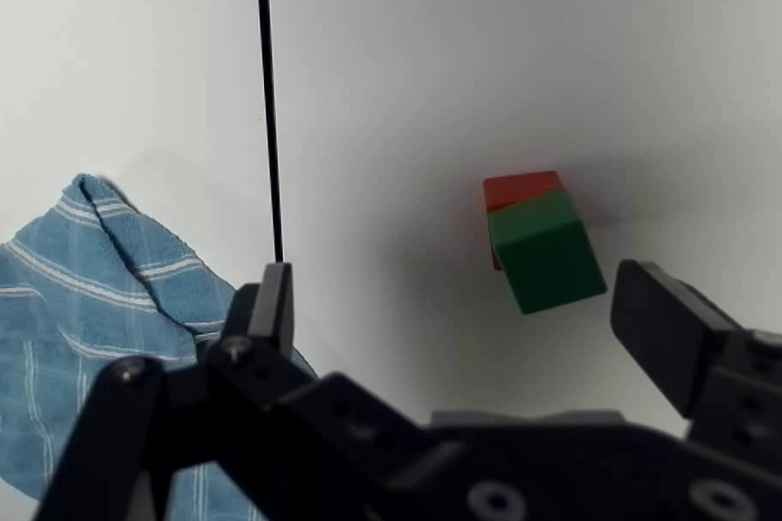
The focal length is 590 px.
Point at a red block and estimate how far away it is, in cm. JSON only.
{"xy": [522, 186], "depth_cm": 39.5}
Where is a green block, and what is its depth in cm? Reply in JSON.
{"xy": [551, 264], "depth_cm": 32.9}
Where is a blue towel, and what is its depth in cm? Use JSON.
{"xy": [50, 279], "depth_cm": 46.7}
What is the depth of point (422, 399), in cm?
51.3
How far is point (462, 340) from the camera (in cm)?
48.1
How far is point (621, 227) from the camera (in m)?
0.42
